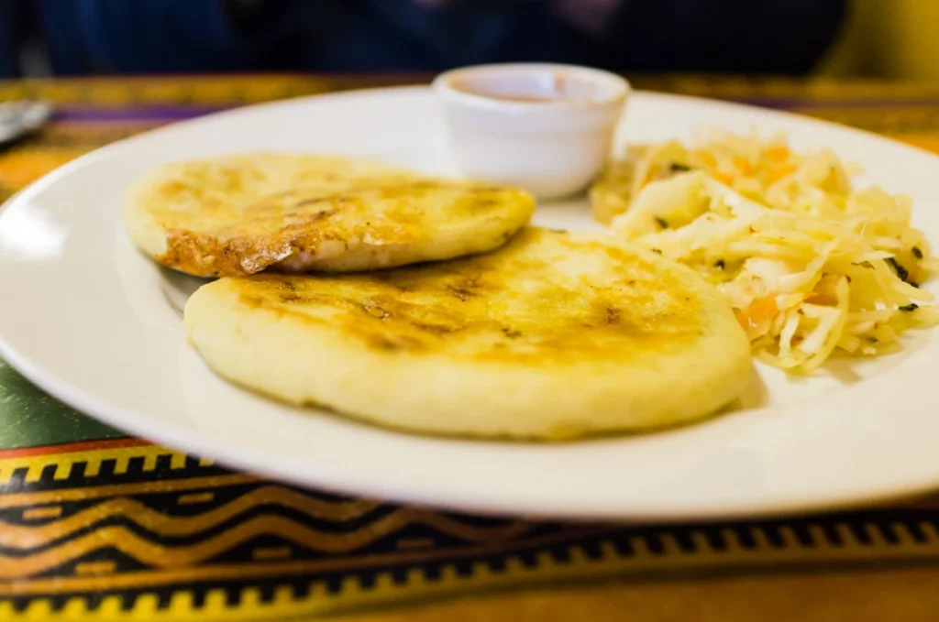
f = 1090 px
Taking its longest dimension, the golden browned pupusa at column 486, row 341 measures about twelve centimetres.
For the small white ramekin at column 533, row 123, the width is six centimetres.
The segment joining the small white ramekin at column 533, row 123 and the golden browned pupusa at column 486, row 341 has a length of fifteen centimetres.
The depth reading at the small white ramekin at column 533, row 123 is thirty-seven centimetres.
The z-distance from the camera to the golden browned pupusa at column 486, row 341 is twenty-four centimetres.
